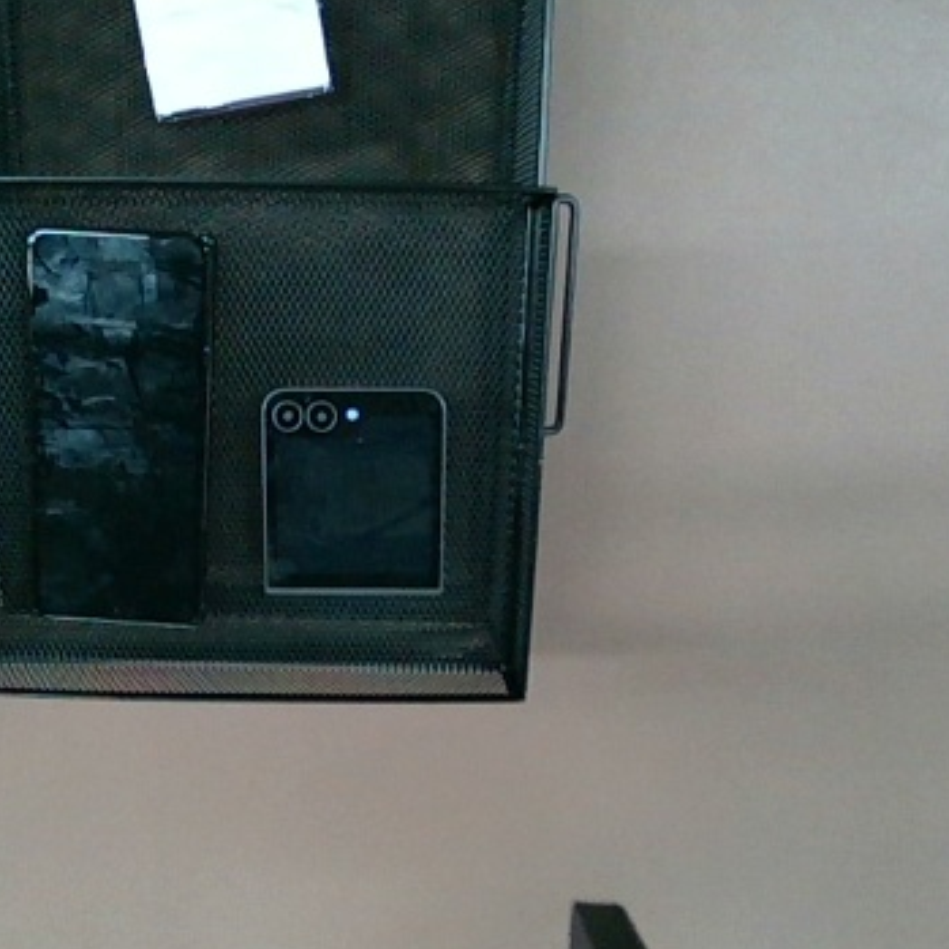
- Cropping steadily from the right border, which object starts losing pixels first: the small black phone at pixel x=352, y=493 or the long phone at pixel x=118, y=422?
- The small black phone
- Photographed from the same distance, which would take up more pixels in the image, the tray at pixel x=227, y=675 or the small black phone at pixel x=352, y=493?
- The tray
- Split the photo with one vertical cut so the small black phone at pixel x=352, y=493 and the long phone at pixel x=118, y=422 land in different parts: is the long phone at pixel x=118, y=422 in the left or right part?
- Left
